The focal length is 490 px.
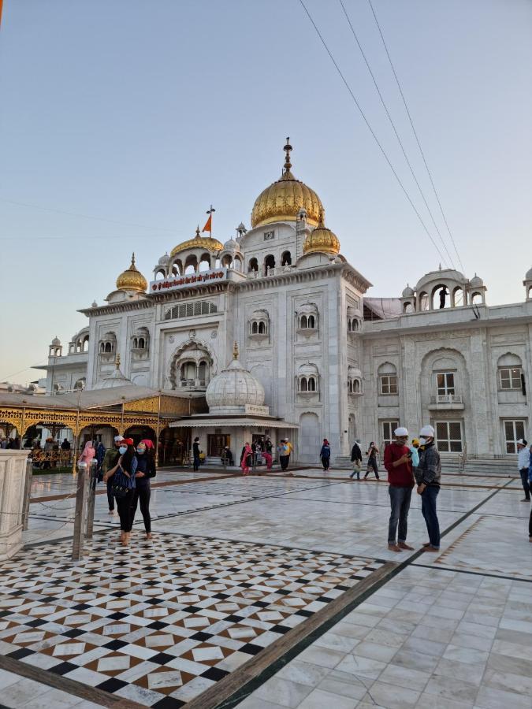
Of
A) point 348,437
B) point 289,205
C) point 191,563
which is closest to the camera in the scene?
point 191,563

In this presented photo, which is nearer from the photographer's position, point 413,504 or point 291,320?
point 413,504

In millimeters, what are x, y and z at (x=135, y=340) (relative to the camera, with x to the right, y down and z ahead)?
(-8176, -867, 30875)

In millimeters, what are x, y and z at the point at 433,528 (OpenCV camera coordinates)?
(2043, 2115, 5977)

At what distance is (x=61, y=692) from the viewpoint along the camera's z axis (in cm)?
271

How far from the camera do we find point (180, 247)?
31422 mm

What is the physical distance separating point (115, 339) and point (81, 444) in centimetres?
829

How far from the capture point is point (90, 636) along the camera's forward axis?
345cm

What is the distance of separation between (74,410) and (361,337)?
15.1 metres

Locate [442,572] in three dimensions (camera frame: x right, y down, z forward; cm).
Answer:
(183, 226, 510)

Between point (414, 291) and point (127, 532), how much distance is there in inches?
902

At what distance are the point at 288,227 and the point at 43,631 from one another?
27398 mm

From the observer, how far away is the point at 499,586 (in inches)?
183

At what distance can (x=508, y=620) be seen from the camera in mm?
3775

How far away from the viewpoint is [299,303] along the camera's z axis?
84.2 ft

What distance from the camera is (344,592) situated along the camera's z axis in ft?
14.5

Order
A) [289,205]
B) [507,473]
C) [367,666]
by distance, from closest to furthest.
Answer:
[367,666] < [507,473] < [289,205]

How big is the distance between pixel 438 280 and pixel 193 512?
2063 cm

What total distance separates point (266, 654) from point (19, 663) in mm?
1538

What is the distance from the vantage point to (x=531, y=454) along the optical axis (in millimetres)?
9195

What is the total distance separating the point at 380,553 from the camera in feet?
19.2

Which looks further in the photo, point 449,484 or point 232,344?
point 232,344

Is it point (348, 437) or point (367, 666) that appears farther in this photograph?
point (348, 437)
